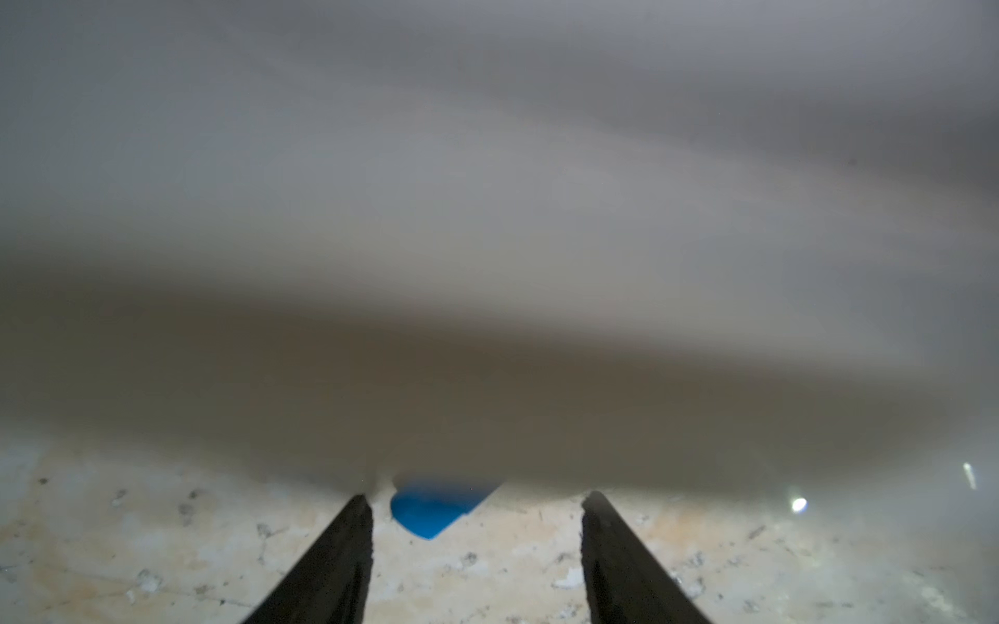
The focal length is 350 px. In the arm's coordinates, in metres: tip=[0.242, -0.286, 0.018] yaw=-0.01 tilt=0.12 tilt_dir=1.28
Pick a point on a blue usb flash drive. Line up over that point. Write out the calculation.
Blue usb flash drive: pixel (433, 511)
Going straight down, the gripper lands at: (490, 489)
Offset right in the image ~ -0.017 m
Offset up in the image ~ -0.005 m
Image right, in the arm's axes = (cos(yaw), sin(yaw)) = (cos(-0.01), sin(-0.01)) = (1.000, -0.010)
Image up, in the arm's axes = (-sin(yaw), cos(yaw)) = (0.010, 1.000)
Move = offset right * image right + offset up * image up = -0.017 * (1.000, -0.010) + (-0.005) * (0.010, 1.000) = (-0.017, -0.005) m
Goal = tip + move = (0.242, -0.286) + (-0.017, -0.005) = (0.225, -0.291) m
Distance to move = sqrt((-0.017)**2 + (-0.005)**2) = 0.018 m
Already lined up (within 0.02 m)? 0.018 < 0.02, so yes
